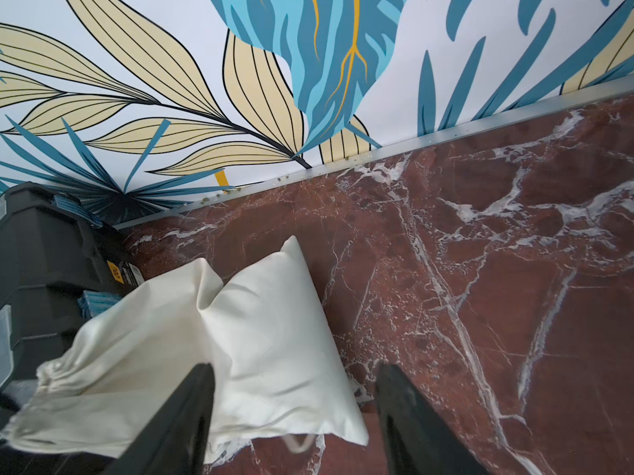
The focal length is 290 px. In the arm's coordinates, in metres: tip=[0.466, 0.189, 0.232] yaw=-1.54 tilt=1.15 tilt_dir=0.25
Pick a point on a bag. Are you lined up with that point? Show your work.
Bag: pixel (266, 338)
Spot straight below the gripper: (401, 420)
Error right in the picture ≈ -0.088 m
Error up in the picture ≈ 0.052 m
Picture right, in the arm's axes = (cos(yaw), sin(yaw)) = (cos(-1.54), sin(-1.54)) = (0.031, -1.000)
Picture up, in the arm's axes = (-sin(yaw), cos(yaw)) = (1.000, 0.031)
Move = error right × picture right + error up × picture up = -0.088 × (0.031, -1.000) + 0.052 × (1.000, 0.031) = (0.049, 0.090) m
Target = tip + move = (0.466, 0.189) + (0.049, 0.090) = (0.515, 0.279) m
Length of the move = √(0.049² + 0.090²) = 0.102 m
Lined up (within 0.02 m)? 0.102 ≥ 0.02, so no
